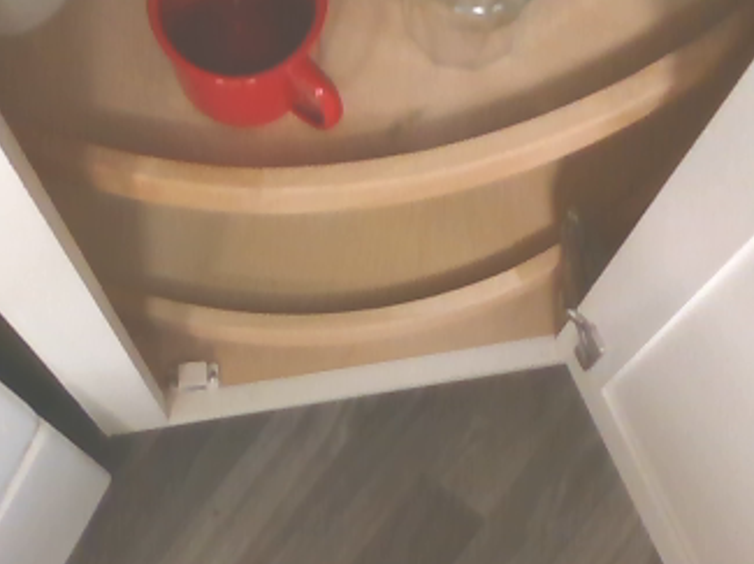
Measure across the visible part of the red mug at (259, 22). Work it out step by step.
Physical size ≈ 8.7 cm
Opposite edges: (156, 36), (322, 15)
Size in pixels = √((322 − 156)² + (36 − 15)²) = 167 px
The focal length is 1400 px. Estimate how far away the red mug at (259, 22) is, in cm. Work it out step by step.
Distance from the camera = focal length × physical size ÷ size in pixels = 1400 × 8.7 ÷ 167 = 72.9 cm
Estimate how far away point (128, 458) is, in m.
1.183
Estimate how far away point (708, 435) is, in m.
0.855
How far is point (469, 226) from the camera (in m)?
1.064
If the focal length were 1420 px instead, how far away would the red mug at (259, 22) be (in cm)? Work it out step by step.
Distance from the camera = focal length × physical size ÷ size in pixels = 1420 × 8.7 ÷ 167 = 74.0 cm
